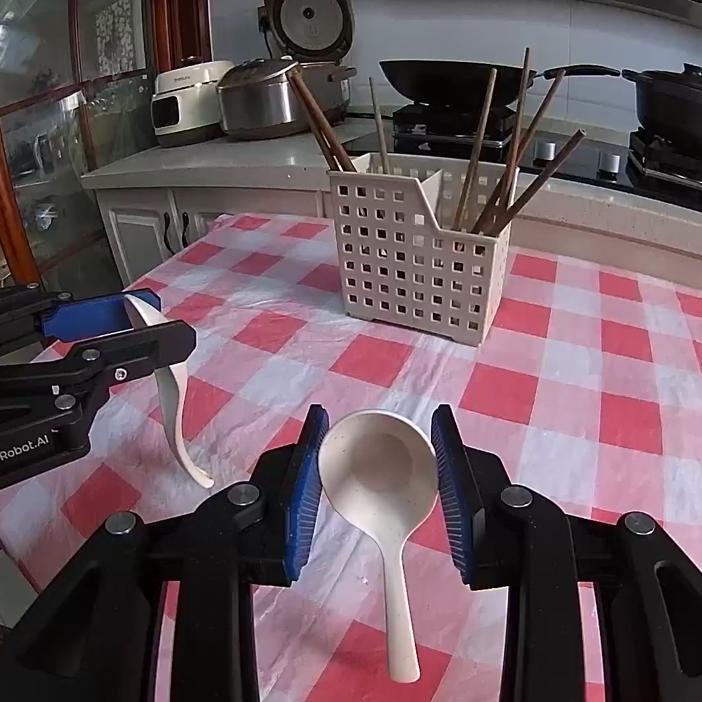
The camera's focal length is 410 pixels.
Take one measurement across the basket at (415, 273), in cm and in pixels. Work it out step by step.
Real size ≈ 16.3 cm
Opposite edges: (406, 325), (424, 156)
Size in the image = √((424 − 406)² + (325 − 156)²) = 170 px
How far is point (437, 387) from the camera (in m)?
0.324
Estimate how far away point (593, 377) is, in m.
0.323
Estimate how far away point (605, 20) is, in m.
0.686
